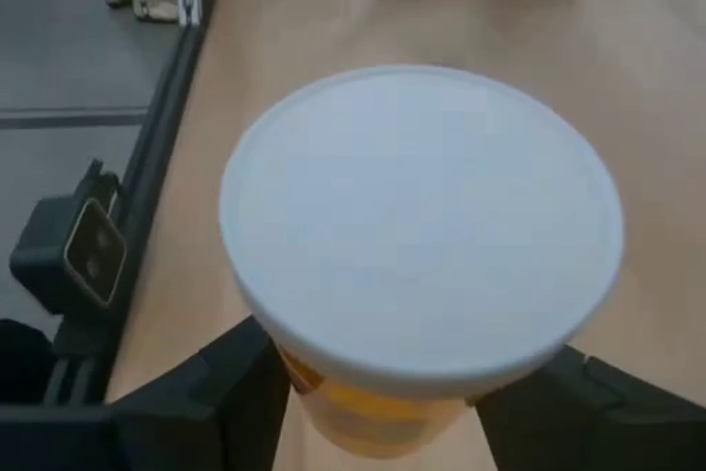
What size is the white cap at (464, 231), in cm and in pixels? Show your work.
Physical size ~ 4.5 cm
Opposite edges: (223, 231), (621, 231)
Apparent size = 621 - 223 = 398 px
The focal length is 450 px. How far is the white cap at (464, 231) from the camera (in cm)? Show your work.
Distance = focal length * physical size / apparent size = 450 * 4.5 / 398 = 5.1 cm
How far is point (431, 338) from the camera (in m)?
0.05
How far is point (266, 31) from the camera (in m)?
0.43
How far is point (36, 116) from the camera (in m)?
1.76
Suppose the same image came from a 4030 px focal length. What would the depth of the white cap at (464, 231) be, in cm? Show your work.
Distance = focal length * physical size / apparent size = 4030 * 4.5 / 398 = 45.6 cm
